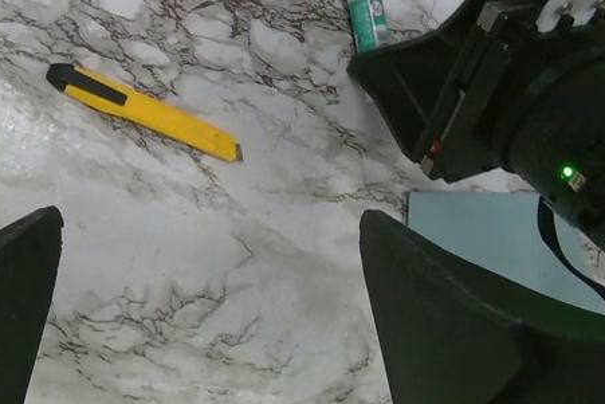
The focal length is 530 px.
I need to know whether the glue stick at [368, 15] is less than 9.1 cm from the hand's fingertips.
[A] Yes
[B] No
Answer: B
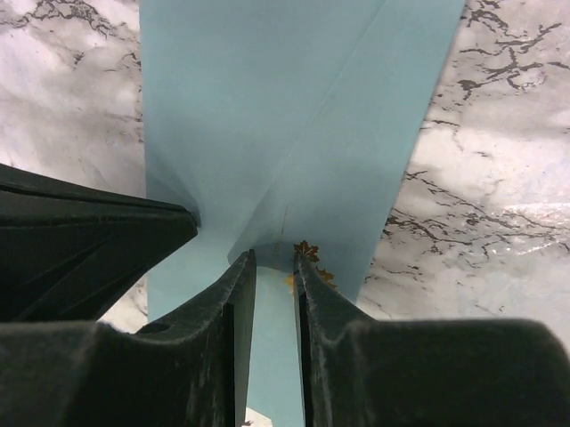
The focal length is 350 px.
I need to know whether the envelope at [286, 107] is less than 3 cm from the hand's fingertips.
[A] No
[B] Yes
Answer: A
